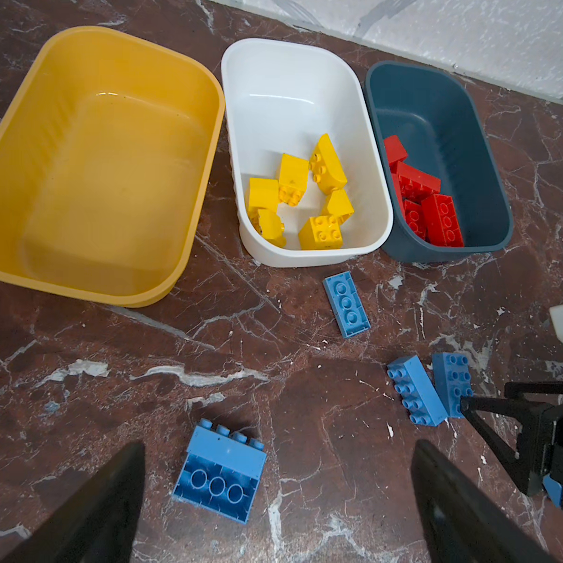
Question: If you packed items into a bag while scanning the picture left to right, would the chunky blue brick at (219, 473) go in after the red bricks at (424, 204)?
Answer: no

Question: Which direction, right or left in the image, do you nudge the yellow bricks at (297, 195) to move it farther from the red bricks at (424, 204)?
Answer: left

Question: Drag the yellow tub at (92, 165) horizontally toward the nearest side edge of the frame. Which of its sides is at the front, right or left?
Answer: left

